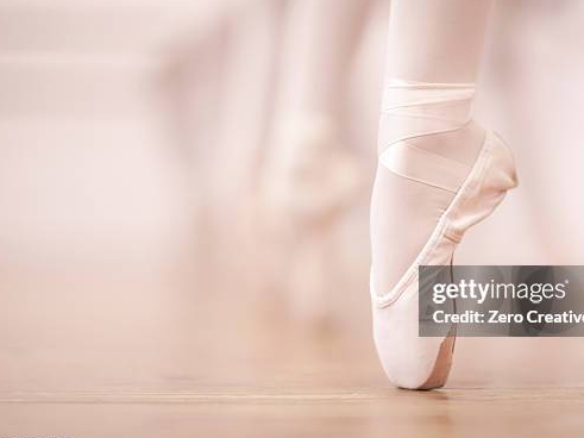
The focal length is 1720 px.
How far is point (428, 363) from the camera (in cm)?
139.4
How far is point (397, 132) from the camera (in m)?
1.389
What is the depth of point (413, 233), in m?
1.390
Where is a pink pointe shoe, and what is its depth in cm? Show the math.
Pixel: (439, 245)
Opposite edges: (403, 386), (465, 98)
Span in the image = √((465 − 403)² + (386 − 98)²) = 295 px
Physical span ≈ 24.0 cm
Depth = focal length × physical span / span in the image = 1720 × 24.0 / 295 = 139.9 cm
